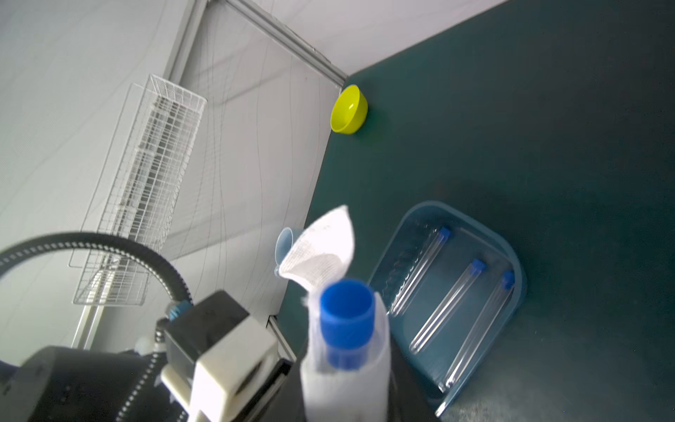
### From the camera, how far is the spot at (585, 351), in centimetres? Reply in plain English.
The distance from the camera to the spot at (585, 351) is 22.2 cm.

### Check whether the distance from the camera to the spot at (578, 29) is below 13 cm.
no

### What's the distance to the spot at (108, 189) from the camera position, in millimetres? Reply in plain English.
The spot at (108, 189) is at a depth of 469 mm.

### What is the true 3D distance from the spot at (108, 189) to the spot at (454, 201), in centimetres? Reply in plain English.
Straight-line distance, the spot at (108, 189) to the spot at (454, 201): 64.7 cm.

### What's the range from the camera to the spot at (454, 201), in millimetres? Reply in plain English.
The depth of the spot at (454, 201) is 361 mm.

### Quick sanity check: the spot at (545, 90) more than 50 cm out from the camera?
no

